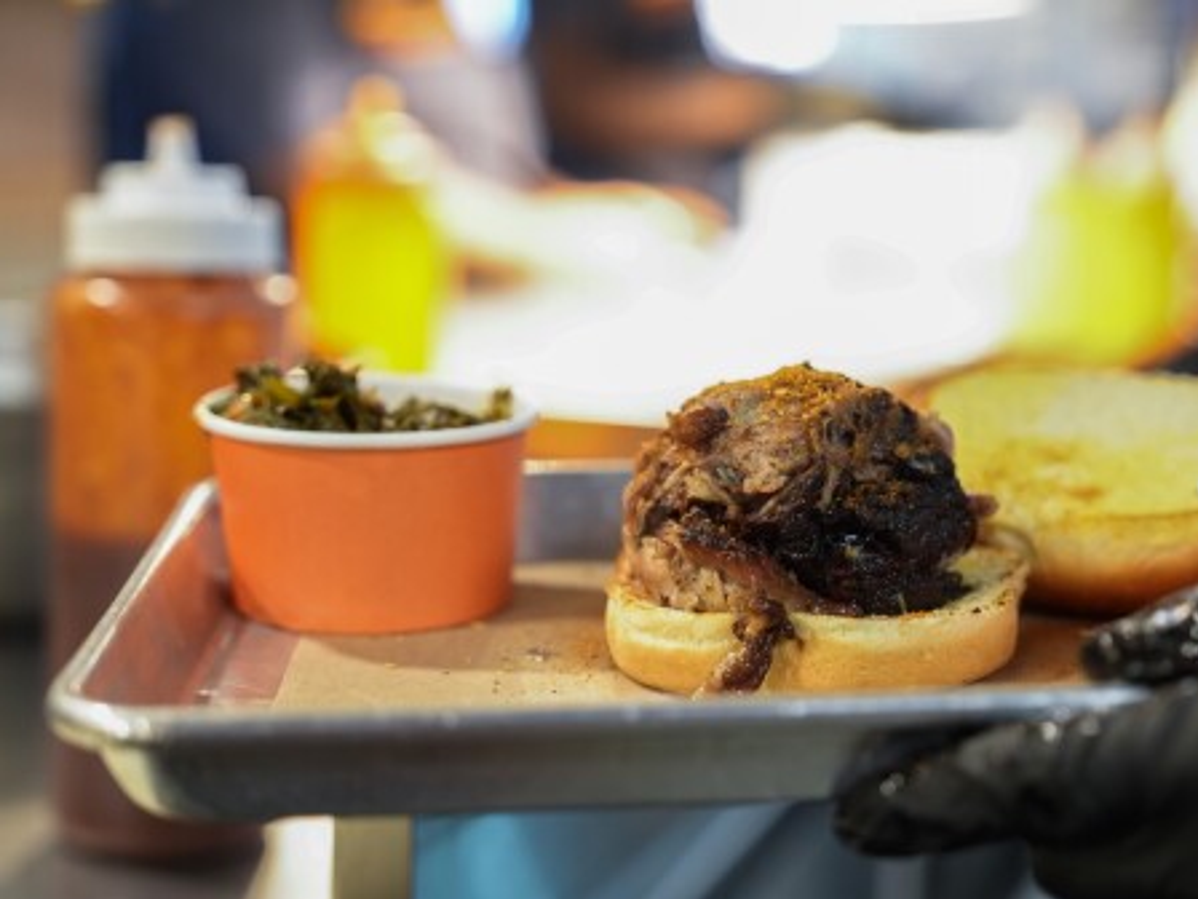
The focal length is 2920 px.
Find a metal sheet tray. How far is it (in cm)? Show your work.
Position in the image: (458, 737)
Endpoints: (49, 696), (1132, 696)
Size in the image = 1132 - 49 = 1083 px
Real size ≈ 24.8 cm
Depth = focal length * real size / size in the image = 2920 * 24.8 / 1083 = 66.9 cm
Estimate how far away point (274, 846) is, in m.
0.924
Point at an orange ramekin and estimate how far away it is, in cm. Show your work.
Position in the image: (370, 517)
Endpoints: (223, 525), (517, 509)
Size in the image = sqrt((517 - 223)^2 + (525 - 509)^2) = 294 px
Real size ≈ 8.4 cm
Depth = focal length * real size / size in the image = 2920 * 8.4 / 294 = 83.4 cm
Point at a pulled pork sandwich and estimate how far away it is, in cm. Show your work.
Position in the image: (806, 547)
Endpoints: (624, 531), (1025, 563)
Size in the image = sqrt((1025 - 624)^2 + (563 - 531)^2) = 402 px
Real size ≈ 11.0 cm
Depth = focal length * real size / size in the image = 2920 * 11.0 / 402 = 79.9 cm
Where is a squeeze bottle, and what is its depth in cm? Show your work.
Position in the image: (137, 421)
Endpoints: (89, 849), (180, 121)
Size in the image = sqrt((180 - 89)^2 + (849 - 121)^2) = 734 px
Real size ≈ 22.8 cm
Depth = focal length * real size / size in the image = 2920 * 22.8 / 734 = 90.7 cm
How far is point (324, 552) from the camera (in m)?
0.830
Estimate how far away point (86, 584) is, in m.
0.910
